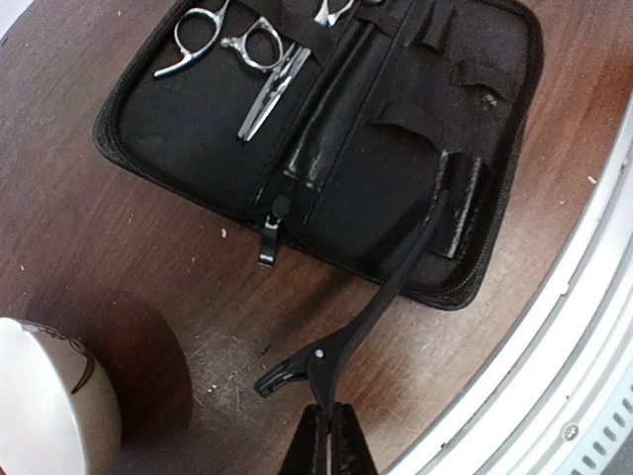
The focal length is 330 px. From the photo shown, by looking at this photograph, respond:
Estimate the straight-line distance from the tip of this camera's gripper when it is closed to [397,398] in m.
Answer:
0.08

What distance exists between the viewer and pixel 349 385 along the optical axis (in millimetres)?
162

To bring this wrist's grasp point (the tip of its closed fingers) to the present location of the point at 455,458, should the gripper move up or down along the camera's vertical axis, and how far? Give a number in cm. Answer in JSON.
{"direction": "down", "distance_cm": 6.3}

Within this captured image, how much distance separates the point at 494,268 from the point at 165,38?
27.8 cm

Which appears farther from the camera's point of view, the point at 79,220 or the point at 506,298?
the point at 79,220

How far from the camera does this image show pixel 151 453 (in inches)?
6.54

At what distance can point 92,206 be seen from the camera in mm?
195

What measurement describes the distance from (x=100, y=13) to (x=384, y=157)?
1.104 ft

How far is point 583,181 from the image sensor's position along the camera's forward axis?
0.535ft

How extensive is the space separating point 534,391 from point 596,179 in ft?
0.45

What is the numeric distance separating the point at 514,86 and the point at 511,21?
6.6 centimetres

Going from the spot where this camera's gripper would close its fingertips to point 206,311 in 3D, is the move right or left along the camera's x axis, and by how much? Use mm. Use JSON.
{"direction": "left", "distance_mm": 67}

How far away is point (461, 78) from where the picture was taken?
16.5 cm

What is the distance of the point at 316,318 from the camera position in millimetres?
169

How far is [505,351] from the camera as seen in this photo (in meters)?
0.15

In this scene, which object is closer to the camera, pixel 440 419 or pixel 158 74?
pixel 440 419

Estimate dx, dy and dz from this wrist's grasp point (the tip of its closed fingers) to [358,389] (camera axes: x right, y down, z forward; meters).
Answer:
(0.016, 0.020, 0.068)

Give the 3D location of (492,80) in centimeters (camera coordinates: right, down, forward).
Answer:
(9.6, -9.6, 15.9)

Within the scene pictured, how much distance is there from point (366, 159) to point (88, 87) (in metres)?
0.25

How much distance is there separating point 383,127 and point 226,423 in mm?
185

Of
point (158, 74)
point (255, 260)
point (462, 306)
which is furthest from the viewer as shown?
point (158, 74)

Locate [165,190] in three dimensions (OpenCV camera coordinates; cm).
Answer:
(-9.9, -3.5, 18.9)

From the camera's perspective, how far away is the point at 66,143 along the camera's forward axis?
20.8 centimetres

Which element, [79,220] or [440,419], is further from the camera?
[79,220]

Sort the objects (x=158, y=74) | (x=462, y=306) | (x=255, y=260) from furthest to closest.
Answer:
(x=158, y=74), (x=255, y=260), (x=462, y=306)

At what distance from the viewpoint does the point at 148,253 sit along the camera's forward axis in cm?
18.4

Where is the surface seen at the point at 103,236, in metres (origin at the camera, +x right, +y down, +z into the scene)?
(-0.149, -0.008, 0.190)
